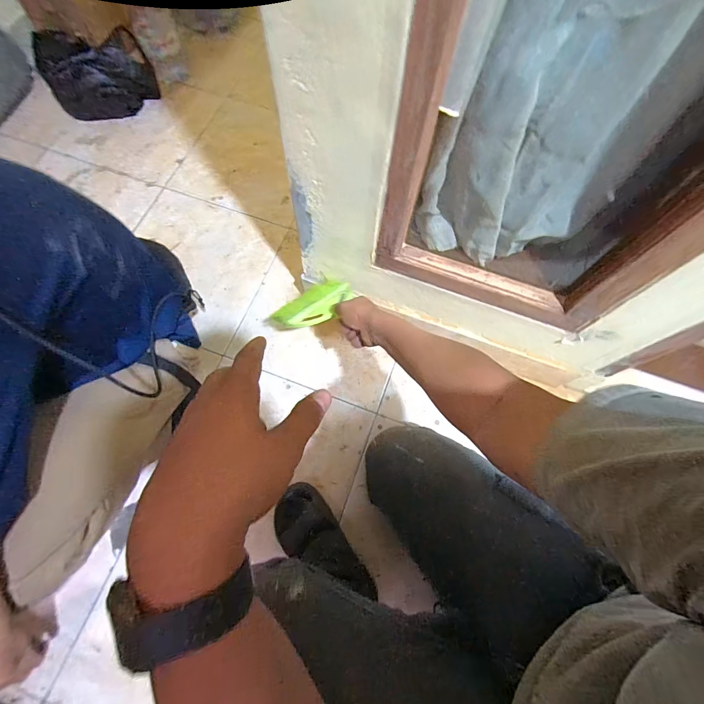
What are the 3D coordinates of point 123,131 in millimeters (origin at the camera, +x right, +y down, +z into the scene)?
(-748, -723, 1171)

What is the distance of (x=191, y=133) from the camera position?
1.159 m

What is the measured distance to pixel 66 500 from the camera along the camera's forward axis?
0.435 m

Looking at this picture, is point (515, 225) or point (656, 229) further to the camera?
point (515, 225)

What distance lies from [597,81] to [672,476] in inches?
16.17

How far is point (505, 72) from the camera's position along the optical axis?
37.7 cm

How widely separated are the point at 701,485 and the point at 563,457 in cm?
9.4

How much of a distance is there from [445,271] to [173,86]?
1228 mm

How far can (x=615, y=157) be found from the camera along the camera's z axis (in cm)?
48.2

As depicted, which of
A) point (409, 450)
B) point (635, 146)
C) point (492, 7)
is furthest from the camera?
point (409, 450)

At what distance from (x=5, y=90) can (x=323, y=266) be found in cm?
135.6

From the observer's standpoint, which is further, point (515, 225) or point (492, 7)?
point (515, 225)

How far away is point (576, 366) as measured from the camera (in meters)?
0.768

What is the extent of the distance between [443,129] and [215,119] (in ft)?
3.418

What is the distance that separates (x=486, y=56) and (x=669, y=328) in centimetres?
50.5

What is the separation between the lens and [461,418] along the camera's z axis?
408 mm

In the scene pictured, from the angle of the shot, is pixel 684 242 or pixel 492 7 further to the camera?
pixel 684 242

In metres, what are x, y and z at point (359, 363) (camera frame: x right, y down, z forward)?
(0.019, 0.028, 0.901)

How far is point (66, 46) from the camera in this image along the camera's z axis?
3.436ft

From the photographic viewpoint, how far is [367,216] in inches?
23.88

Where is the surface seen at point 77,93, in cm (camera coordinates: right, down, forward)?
(-85.3, -80.5, 111.3)

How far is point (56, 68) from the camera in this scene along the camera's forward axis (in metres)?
1.072

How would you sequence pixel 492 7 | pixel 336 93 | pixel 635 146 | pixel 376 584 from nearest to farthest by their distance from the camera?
pixel 492 7, pixel 336 93, pixel 635 146, pixel 376 584
